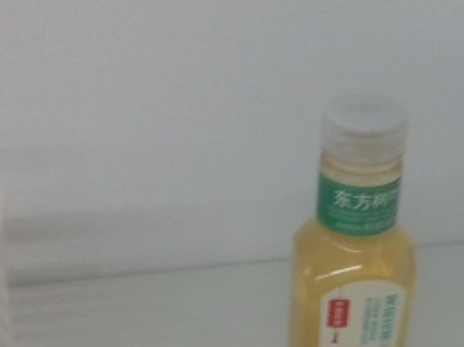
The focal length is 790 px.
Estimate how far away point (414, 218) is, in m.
0.64
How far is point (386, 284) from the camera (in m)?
0.39
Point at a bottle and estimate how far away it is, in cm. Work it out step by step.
Pixel: (356, 251)
Endpoints: (293, 272), (414, 279)
Size in pixels = sqrt((414 - 293)^2 + (279 - 272)^2) = 121 px
Actual size: about 6.1 cm
Distance = focal length * actual size / size in pixels = 790 * 6.1 / 121 = 39.8 cm
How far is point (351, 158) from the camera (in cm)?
36.2
